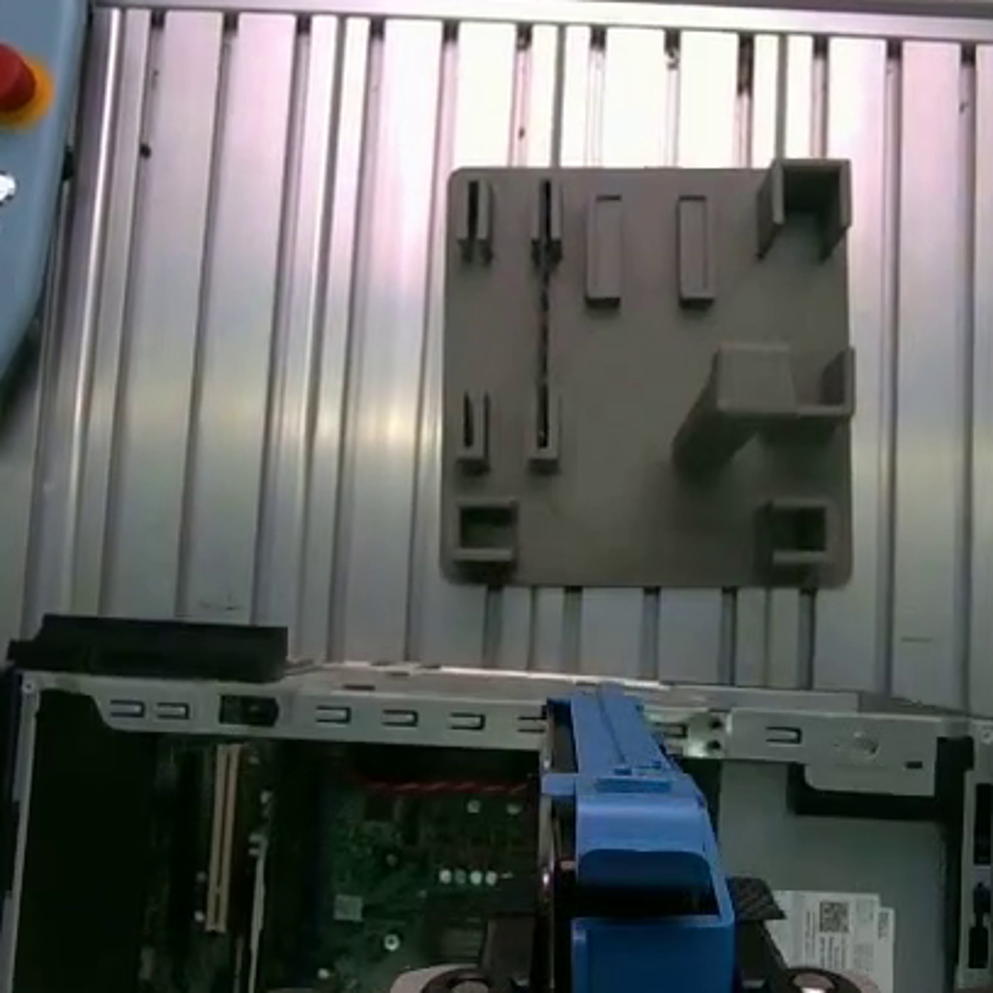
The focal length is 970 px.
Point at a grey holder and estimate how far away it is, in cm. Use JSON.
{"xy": [650, 379], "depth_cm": 49.2}
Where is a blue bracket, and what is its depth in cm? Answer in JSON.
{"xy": [655, 955], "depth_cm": 12.5}
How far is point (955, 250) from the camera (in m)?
0.508
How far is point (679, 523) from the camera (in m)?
0.489
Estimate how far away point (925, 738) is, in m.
0.318
